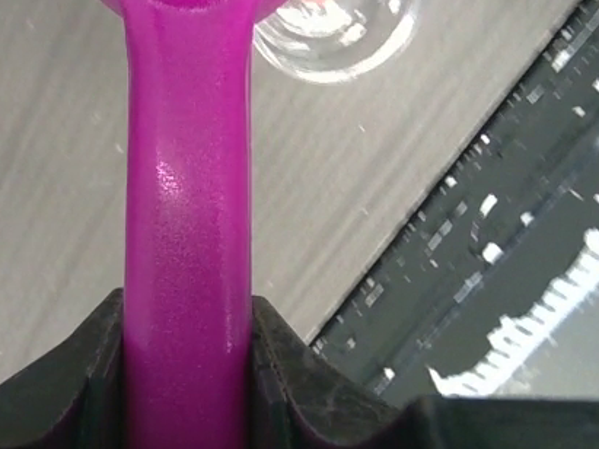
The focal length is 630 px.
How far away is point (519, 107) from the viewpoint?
39.0 cm

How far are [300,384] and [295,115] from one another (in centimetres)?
30.0

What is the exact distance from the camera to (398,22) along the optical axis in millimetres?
360

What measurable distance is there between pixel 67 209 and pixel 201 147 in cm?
29.9

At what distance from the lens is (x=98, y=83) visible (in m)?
0.350

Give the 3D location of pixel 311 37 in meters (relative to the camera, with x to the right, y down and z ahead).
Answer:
(0.005, -0.104, 0.356)

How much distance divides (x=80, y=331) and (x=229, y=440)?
31mm

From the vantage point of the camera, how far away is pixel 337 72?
1.205ft

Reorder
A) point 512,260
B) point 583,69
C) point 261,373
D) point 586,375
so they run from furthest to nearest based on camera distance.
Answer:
point 586,375 → point 512,260 → point 583,69 → point 261,373

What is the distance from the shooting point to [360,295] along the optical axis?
43.0cm

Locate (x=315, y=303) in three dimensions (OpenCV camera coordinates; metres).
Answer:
(0.009, 0.053, 0.429)

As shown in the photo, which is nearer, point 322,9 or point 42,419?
point 42,419

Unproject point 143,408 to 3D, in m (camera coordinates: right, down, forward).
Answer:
(-0.026, 0.031, 0.102)

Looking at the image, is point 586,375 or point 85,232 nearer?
point 85,232

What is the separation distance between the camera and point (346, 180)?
395 millimetres

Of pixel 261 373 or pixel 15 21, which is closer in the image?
pixel 261 373

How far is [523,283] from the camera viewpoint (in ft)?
1.437

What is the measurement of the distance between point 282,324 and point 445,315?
1.131ft

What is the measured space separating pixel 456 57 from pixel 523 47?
37mm

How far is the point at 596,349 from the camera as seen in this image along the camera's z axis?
1.534ft

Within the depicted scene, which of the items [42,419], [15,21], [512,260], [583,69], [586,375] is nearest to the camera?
[42,419]

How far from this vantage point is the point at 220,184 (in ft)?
0.354
